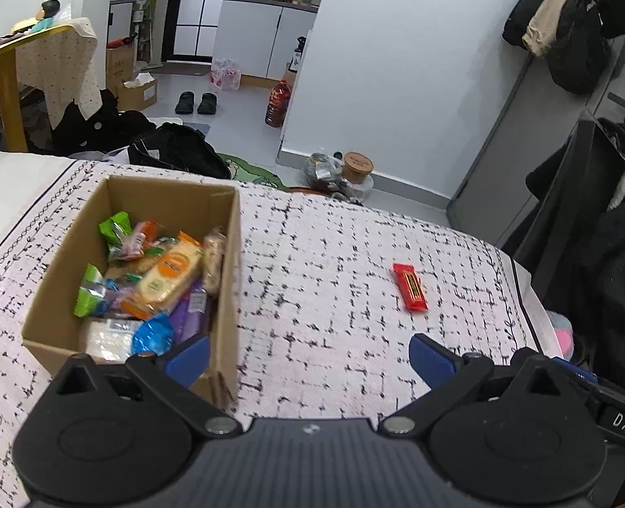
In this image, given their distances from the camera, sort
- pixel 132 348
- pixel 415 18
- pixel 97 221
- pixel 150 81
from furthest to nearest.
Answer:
pixel 150 81 → pixel 415 18 → pixel 97 221 → pixel 132 348

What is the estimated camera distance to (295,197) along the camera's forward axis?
456 millimetres

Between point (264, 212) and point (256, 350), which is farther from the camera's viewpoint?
point (264, 212)

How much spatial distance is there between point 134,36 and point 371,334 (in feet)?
6.93

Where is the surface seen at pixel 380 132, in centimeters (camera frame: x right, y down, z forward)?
(31.4, -56.4, 130.8)

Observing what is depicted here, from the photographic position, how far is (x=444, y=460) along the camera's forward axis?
0.04m

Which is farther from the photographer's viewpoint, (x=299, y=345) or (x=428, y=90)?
(x=428, y=90)

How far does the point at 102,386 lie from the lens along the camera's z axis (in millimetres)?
62

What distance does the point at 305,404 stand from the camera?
25.9cm

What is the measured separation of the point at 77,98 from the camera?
2.259 feet

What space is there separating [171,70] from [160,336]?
2975 mm

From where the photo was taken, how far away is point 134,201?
0.29m

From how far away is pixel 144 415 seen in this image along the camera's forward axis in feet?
0.18

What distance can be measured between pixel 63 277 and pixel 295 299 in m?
0.24

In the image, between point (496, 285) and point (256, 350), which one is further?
point (496, 285)

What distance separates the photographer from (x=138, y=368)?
7.7 cm

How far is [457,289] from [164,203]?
39.7 centimetres

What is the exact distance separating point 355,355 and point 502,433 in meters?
0.27

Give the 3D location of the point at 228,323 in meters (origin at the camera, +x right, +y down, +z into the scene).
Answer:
(-0.065, 0.053, 0.224)

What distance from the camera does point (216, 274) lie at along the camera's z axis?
0.27 metres

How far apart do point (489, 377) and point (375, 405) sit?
224 millimetres

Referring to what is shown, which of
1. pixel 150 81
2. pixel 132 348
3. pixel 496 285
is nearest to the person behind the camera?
pixel 132 348

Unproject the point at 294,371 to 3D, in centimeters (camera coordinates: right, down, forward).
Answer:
(-1.8, 11.4, 28.0)
